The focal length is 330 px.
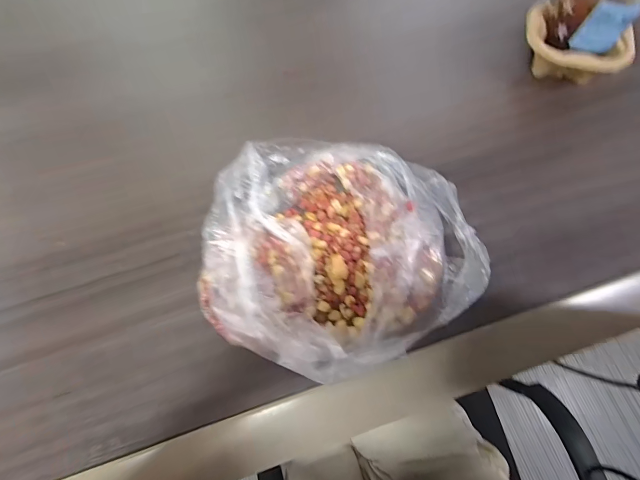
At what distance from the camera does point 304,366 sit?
238 millimetres

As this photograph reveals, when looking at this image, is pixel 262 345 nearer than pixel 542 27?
Yes

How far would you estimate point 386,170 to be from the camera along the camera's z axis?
0.35 meters

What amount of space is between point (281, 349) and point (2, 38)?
627 millimetres

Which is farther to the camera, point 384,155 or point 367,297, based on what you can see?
point 384,155

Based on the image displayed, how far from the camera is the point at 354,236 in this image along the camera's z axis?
0.32 metres

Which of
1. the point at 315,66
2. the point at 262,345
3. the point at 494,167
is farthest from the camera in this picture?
the point at 315,66

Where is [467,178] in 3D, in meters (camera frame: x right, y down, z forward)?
(0.180, -0.075, 0.404)

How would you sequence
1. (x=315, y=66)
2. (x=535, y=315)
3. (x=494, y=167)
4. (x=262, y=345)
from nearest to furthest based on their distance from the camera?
(x=262, y=345), (x=535, y=315), (x=494, y=167), (x=315, y=66)

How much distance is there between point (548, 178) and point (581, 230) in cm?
6.1

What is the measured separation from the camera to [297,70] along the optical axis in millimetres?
938

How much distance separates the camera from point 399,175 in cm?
33.9

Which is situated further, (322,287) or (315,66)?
(315,66)

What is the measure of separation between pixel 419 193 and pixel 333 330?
0.16 metres

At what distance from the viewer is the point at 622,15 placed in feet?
1.06

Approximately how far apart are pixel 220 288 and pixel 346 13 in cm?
85.3

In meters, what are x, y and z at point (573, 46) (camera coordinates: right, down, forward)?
(0.276, -0.210, 0.360)

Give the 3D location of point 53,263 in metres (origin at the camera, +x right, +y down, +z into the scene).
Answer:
(-0.288, 0.025, 0.357)

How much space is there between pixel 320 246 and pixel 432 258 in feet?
0.34

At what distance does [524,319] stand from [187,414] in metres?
0.34

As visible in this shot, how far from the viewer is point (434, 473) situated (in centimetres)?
39.0

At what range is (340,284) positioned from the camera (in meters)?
0.31

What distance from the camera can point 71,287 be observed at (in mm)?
359
